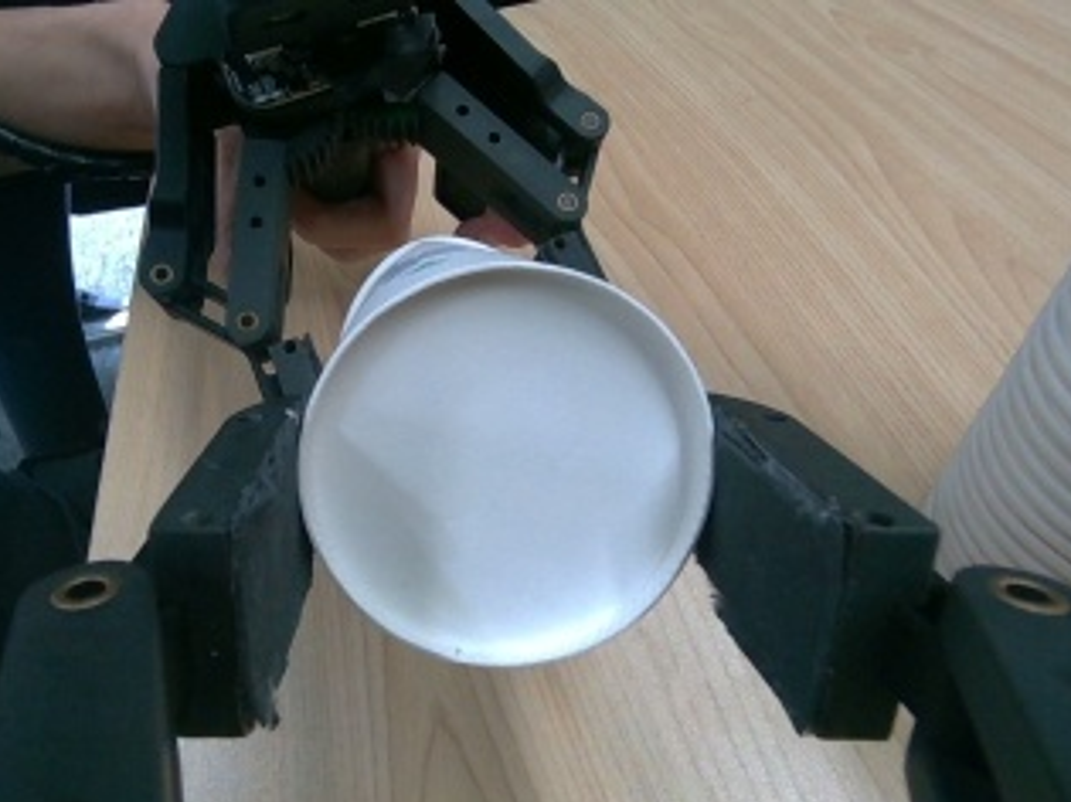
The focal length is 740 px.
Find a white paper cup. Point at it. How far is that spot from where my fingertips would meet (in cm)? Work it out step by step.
Where the fingertips would meet: at (495, 450), depth ≈ 11.2 cm
White paper cup: at (504, 450), depth ≈ 9.2 cm
Ahead = object depth - fingertip depth = 9.2 - 11.2 = -2.0 cm
Right of the fingertips ≈ 0.0 cm
Down from the fingertips ≈ -0.1 cm
Distance = sqrt(ahead^2 + right^2 + down^2) = sqrt((-2.0)^2 + 0.0^2 + (-0.1)^2) = 2.0 cm
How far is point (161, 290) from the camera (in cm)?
16.6
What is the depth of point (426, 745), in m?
0.18
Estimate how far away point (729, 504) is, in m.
0.09
